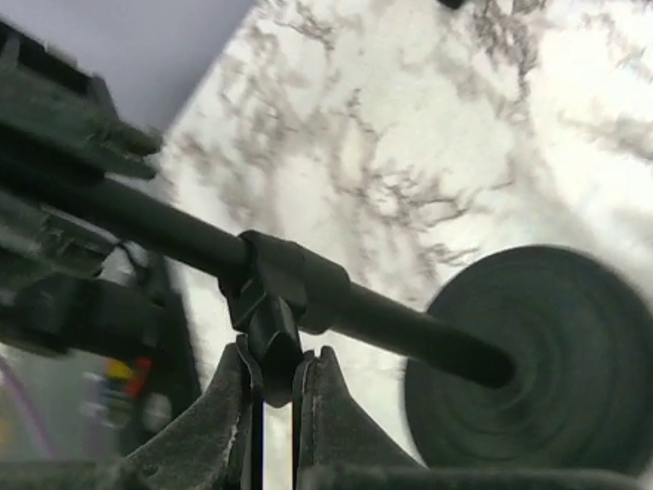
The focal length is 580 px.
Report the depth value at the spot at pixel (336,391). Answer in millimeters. ~106mm
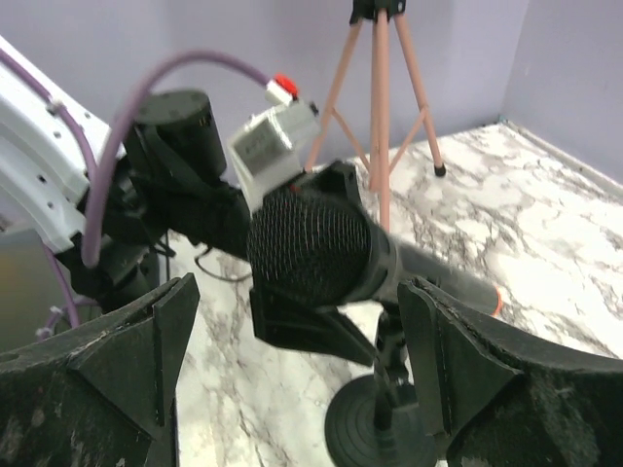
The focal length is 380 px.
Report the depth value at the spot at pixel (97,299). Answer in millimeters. ~441mm
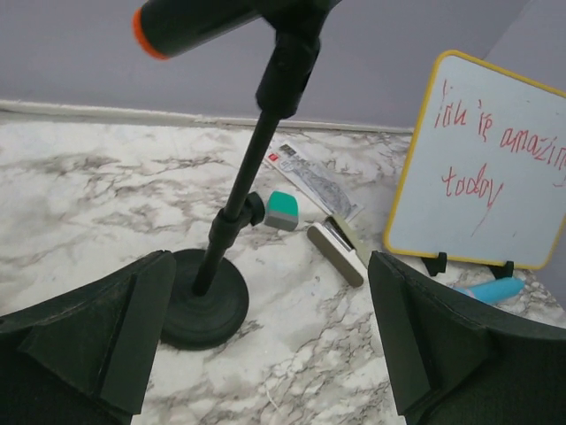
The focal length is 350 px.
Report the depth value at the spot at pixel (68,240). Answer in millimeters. ~361mm
